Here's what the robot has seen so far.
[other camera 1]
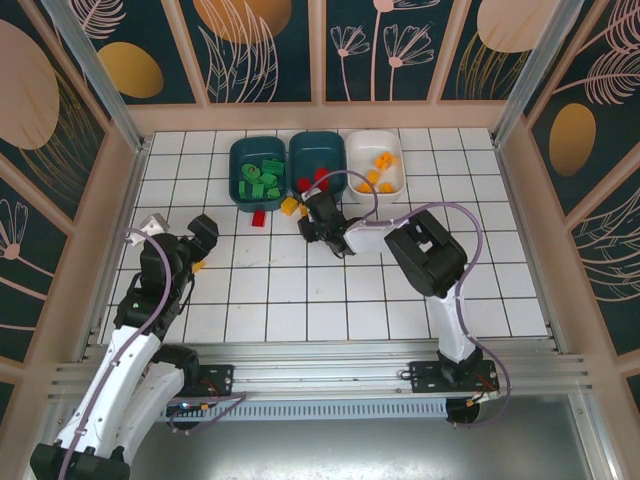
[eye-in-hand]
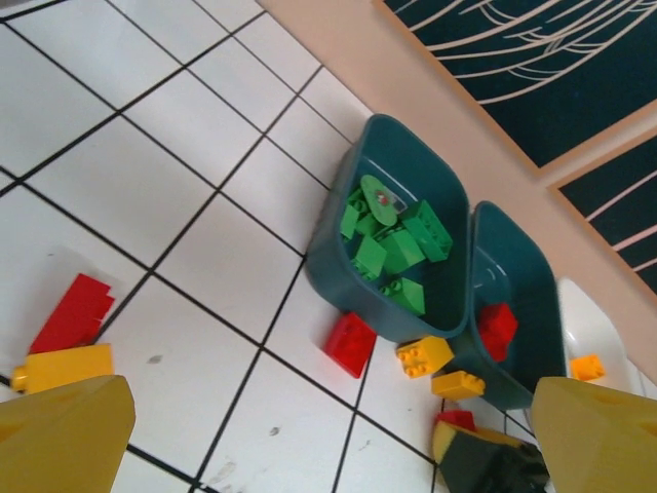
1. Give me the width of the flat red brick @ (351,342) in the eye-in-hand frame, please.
Approx. 0.039 m.
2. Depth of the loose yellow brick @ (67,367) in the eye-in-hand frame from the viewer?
Approx. 0.208 m.
